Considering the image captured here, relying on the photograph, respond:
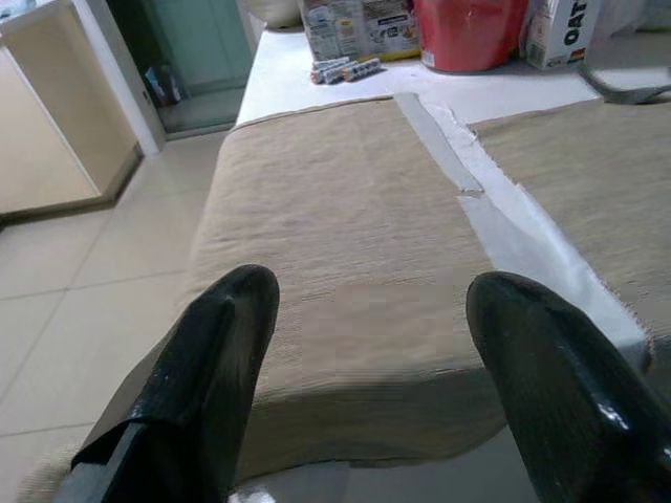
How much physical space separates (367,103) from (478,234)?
23.0cm

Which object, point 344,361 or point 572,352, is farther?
point 344,361

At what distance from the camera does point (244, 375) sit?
8.0cm

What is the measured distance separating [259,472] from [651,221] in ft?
0.83

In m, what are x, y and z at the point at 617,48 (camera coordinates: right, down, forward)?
(0.283, -0.207, 0.430)

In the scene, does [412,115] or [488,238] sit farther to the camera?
[412,115]

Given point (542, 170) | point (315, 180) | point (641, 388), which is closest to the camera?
point (641, 388)

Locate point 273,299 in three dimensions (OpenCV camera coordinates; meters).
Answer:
(-0.017, 0.012, 0.105)

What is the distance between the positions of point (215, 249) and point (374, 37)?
1.186ft

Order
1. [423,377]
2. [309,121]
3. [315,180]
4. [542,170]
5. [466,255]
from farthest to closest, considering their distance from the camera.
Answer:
[309,121], [315,180], [542,170], [466,255], [423,377]

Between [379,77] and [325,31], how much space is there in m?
0.09

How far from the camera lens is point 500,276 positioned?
3.79 inches

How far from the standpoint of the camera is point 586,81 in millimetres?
388

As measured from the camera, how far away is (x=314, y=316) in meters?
0.22

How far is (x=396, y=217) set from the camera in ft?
0.90

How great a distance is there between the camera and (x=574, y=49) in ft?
1.35

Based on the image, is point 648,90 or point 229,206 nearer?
point 229,206

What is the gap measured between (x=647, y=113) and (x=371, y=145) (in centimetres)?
21.4

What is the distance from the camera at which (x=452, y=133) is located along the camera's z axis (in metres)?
0.35

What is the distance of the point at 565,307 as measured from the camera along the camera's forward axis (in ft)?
0.25

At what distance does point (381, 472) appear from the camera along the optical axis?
0.856ft

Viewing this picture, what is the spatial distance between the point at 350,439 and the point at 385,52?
1.484 ft

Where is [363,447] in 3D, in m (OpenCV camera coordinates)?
(0.012, 0.106, 0.224)
